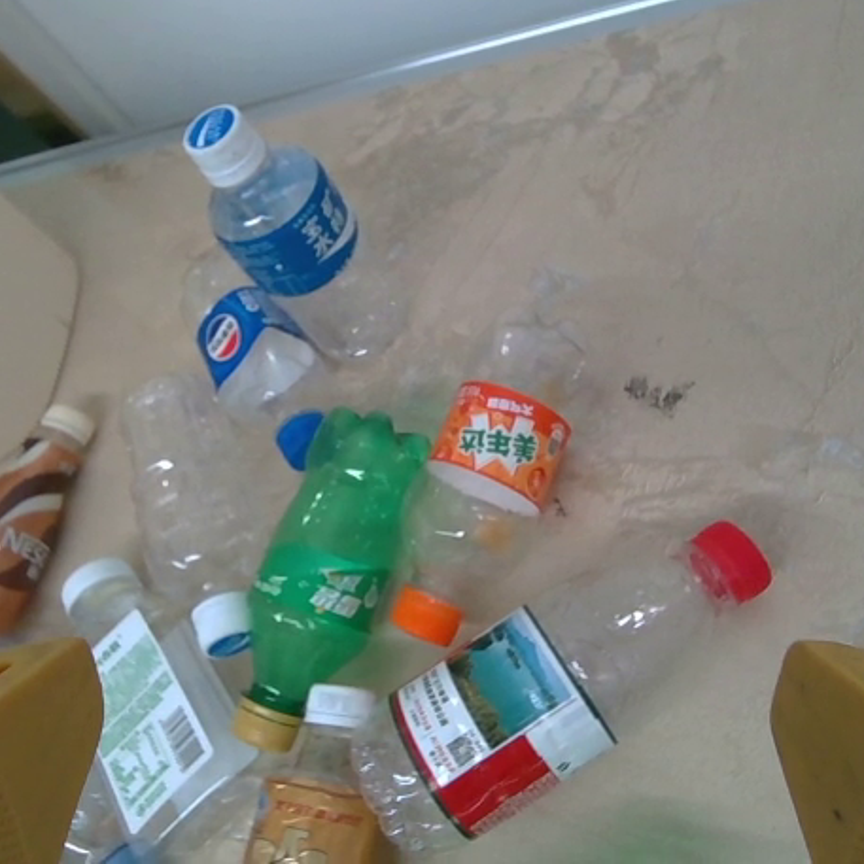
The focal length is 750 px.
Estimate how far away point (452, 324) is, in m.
0.437
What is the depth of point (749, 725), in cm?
29.3
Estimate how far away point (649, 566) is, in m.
0.299
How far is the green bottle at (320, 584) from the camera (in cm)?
34.0
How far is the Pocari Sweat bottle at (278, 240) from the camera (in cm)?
37.2
